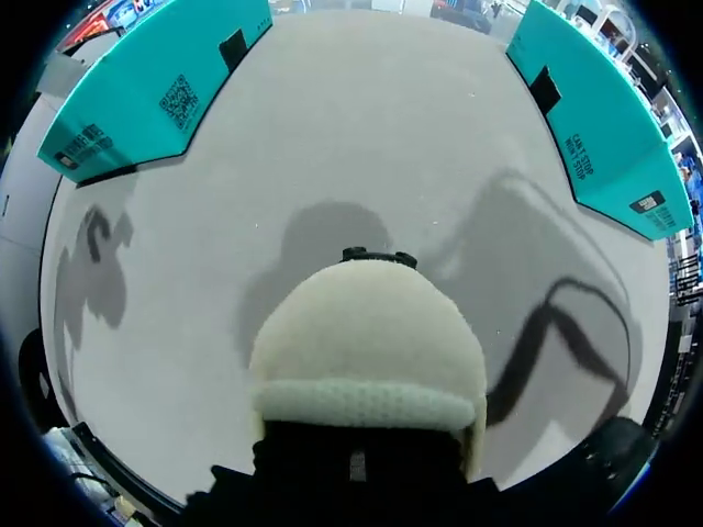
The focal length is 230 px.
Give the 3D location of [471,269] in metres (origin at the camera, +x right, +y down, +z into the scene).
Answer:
(0.079, 0.011, 0.146)

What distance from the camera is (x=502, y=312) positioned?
14.0 cm

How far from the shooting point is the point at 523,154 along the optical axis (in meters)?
0.168

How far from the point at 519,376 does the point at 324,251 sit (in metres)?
0.176

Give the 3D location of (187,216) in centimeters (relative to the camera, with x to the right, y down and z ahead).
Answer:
(-13.9, -3.0, 15.3)

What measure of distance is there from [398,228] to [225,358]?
150mm

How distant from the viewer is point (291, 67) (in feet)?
0.621

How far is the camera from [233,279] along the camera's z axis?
5.66 inches

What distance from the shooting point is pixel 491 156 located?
0.165 meters

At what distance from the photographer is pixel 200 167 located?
0.162 meters

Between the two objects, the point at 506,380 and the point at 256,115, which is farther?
the point at 256,115

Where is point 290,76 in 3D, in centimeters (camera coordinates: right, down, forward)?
(-6.9, -18.5, 18.5)

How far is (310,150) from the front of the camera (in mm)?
163

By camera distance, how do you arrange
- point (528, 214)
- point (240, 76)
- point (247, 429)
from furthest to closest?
point (240, 76), point (528, 214), point (247, 429)

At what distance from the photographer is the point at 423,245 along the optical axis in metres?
0.149

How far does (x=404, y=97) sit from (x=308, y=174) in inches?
4.70

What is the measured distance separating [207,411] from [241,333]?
3.22 inches

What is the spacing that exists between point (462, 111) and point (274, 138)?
174 millimetres

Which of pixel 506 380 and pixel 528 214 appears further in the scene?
pixel 528 214

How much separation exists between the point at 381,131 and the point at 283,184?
0.088 meters

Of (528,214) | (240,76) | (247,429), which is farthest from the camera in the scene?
(240,76)

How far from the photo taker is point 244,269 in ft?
0.476

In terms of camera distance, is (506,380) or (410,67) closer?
(506,380)
